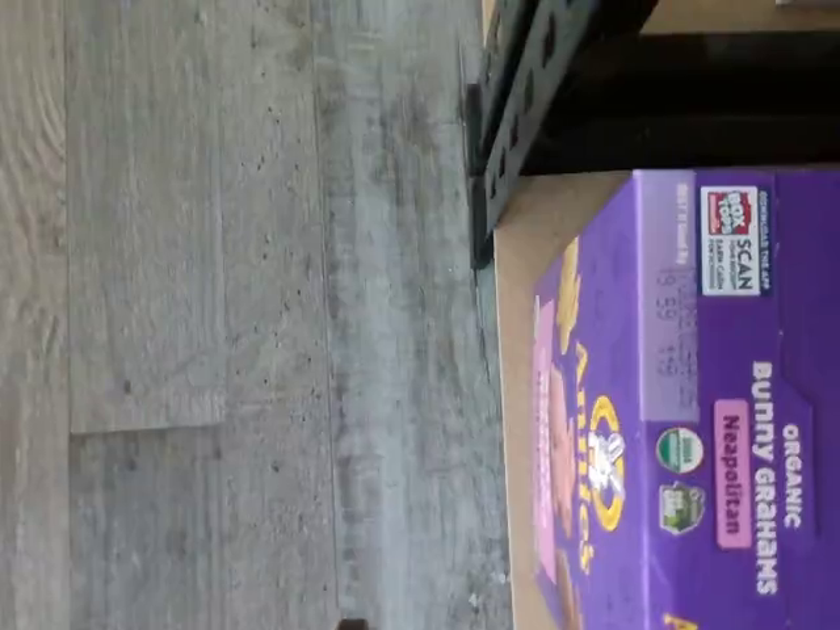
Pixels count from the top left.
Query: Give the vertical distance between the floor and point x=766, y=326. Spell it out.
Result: Two hundred seventy-six millimetres.
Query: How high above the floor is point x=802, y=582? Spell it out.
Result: Two hundred seventy-five millimetres.
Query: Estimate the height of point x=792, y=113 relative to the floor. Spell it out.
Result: One hundred thirty-three millimetres.
